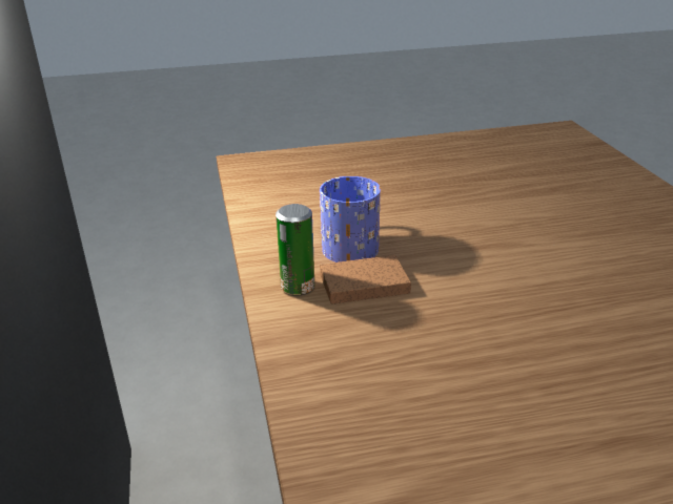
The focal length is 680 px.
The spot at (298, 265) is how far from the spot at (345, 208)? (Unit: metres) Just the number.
0.125

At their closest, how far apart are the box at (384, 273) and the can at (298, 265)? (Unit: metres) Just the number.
0.014

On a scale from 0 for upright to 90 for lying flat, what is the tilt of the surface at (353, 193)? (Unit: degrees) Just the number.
0

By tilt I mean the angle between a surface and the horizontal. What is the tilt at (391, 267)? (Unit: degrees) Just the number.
0

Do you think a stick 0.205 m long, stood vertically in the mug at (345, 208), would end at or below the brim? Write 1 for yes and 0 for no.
0

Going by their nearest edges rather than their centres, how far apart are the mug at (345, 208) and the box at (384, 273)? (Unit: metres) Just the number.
0.019

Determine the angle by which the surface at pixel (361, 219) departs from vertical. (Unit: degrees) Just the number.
0

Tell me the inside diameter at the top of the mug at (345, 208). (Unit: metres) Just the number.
0.093

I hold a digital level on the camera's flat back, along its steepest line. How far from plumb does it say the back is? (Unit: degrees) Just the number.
31

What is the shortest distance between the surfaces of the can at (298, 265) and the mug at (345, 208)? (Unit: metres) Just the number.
0.066

